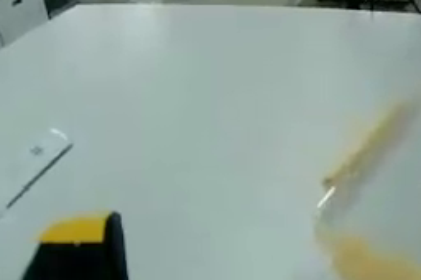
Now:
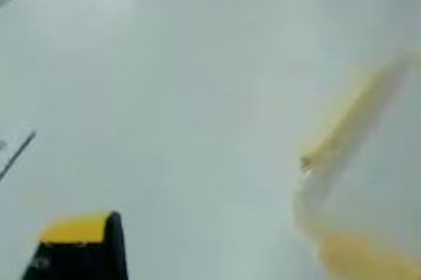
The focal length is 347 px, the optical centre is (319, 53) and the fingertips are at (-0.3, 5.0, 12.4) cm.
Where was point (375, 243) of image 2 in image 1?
[385, 254]
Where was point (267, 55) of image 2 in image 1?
[295, 89]
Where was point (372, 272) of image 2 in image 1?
[381, 278]
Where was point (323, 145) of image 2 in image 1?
[342, 169]
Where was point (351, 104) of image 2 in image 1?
[370, 134]
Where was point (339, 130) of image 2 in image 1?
[357, 157]
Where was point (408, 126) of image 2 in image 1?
out of view
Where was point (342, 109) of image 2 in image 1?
[362, 139]
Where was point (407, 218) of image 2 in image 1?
[415, 233]
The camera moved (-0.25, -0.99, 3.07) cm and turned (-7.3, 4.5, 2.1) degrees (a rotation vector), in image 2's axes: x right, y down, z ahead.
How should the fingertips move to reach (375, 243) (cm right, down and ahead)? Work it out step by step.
Match in image 1: (385, 254)
Lens distortion: too large to triangulate
Estimated depth ~ 19.1 cm
Right of the camera ~ 3.5 cm
Down from the camera ~ 11.9 cm
Offset = (right, down, depth) - fingertips = (3.5, 11.9, 19.1) - (-0.3, 5.0, 12.4) = (3.8, 6.9, 6.7) cm
Between the fingers? no
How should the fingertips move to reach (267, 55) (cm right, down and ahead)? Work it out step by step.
Match in image 1: (295, 89)
Lens distortion: small
Without the rotation = (295, 89) rotated by (7.3, -4.5, -2.1) degrees = (268, 46)
Shift in y = 46 - 55 = -9 px, too small to triangulate
Estimated depth ~ 36.9 cm
Right of the camera = (x - centre x) * depth / focal length = (267 - 319) * 36.9 / 347 = -5.5 cm
Down from the camera = (y - centre y) * depth / focal length = (55 - 53) * 36.9 / 347 = 0.2 cm
Offset = (right, down, depth) - fingertips = (-5.5, 0.2, 36.9) - (-0.3, 5.0, 12.4) = (-5.2, -4.8, 24.5) cm
Between the fingers? no
